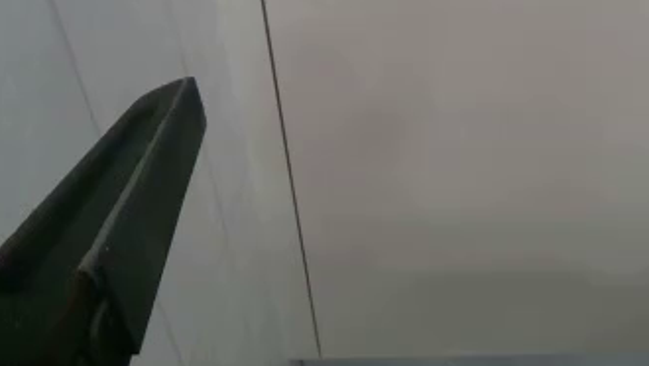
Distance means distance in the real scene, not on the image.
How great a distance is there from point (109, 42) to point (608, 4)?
34.9 cm

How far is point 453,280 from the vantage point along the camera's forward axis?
640 millimetres

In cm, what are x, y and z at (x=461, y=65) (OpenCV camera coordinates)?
(10.5, -9.0, 48.3)

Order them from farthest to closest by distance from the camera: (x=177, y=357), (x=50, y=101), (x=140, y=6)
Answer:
(x=177, y=357), (x=140, y=6), (x=50, y=101)

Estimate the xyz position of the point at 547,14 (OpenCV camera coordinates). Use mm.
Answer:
(165, -124, 452)

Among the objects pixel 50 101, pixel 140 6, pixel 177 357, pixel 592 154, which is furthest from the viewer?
pixel 592 154

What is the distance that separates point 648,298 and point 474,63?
0.353m

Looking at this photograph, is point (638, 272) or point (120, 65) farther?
point (638, 272)

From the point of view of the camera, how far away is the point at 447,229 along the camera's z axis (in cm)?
59.5

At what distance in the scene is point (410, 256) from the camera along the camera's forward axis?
620 mm

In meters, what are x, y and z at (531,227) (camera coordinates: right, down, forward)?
(0.194, 0.042, 0.591)

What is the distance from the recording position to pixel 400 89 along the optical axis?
1.633 ft

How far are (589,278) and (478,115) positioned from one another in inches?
9.59

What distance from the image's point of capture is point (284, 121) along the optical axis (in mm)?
520

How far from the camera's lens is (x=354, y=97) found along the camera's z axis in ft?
1.650

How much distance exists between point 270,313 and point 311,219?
11.9cm

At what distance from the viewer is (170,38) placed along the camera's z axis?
36.4 cm

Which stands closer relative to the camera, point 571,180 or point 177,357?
point 177,357

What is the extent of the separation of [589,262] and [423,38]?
0.307 metres

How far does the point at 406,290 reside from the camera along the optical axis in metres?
0.651

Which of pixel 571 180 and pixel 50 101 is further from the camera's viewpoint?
pixel 571 180

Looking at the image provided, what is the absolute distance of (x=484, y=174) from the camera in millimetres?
550

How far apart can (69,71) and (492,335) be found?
1.852 feet
